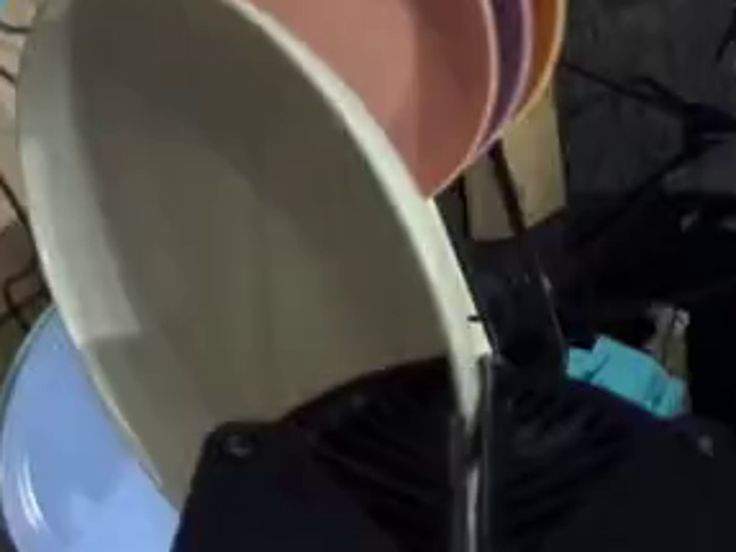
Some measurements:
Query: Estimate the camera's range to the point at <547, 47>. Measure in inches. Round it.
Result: 16 inches
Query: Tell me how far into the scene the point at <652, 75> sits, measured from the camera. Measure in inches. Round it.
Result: 104 inches
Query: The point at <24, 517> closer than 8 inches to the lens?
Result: no
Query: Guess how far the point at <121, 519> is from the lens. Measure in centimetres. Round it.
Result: 43 centimetres
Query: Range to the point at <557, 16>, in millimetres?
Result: 384 millimetres
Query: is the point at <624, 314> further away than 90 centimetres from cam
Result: yes
